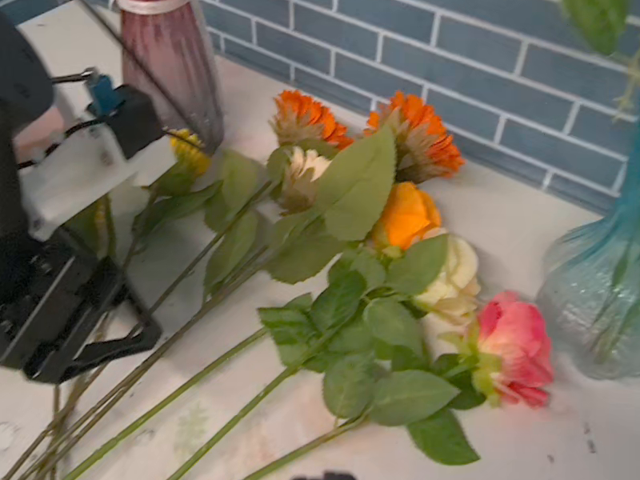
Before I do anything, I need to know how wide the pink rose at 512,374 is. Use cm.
Around 5.1cm
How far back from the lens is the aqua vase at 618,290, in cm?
Around 36.9cm
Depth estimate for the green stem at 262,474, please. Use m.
Around 0.366m
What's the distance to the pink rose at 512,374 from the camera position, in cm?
Around 38.9cm
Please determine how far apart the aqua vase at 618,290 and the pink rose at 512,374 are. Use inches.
Around 3.6in
